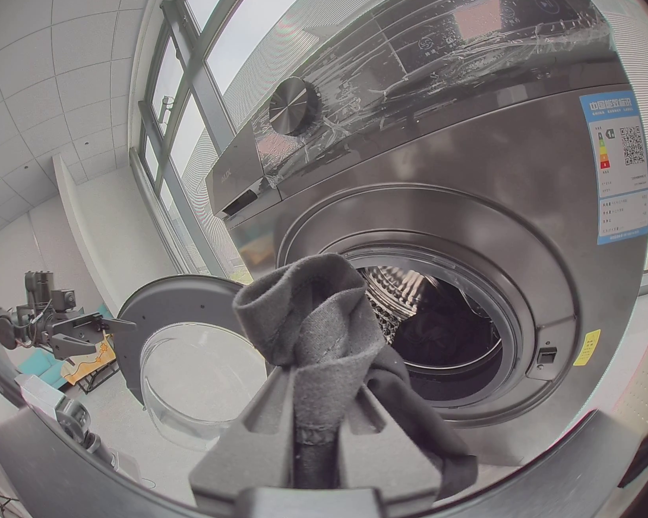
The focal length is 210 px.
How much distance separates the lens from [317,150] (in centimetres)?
18.6

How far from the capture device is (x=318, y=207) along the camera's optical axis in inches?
9.10

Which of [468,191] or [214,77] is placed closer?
[468,191]

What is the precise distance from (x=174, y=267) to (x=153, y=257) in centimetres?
35.4

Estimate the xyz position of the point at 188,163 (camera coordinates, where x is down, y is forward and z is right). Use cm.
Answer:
(-96.4, 169.1, -136.5)

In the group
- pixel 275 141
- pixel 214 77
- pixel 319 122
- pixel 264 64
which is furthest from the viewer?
pixel 214 77

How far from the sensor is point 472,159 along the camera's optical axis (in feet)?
0.40

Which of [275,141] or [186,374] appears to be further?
[186,374]

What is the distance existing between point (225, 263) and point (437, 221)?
235.7cm

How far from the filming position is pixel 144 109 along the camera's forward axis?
161.6 cm

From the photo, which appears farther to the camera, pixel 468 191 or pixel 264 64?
pixel 264 64

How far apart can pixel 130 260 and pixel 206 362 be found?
309.2cm

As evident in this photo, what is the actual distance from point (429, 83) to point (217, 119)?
144.9 centimetres

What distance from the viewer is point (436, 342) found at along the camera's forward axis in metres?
0.41

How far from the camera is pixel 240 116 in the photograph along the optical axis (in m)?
1.10

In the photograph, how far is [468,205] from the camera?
0.14 meters

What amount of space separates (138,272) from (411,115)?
3.42 m

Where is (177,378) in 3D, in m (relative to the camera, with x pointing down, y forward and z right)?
(0.255, 0.329, -0.298)

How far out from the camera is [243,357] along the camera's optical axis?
1.149 feet

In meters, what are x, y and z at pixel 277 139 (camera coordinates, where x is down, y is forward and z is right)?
(-0.136, 0.206, -0.052)

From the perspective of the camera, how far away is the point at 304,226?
10.38 inches

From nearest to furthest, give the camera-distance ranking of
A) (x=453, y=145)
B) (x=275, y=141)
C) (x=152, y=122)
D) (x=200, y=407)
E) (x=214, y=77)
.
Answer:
(x=453, y=145), (x=275, y=141), (x=200, y=407), (x=214, y=77), (x=152, y=122)

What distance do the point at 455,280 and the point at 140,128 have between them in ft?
12.54
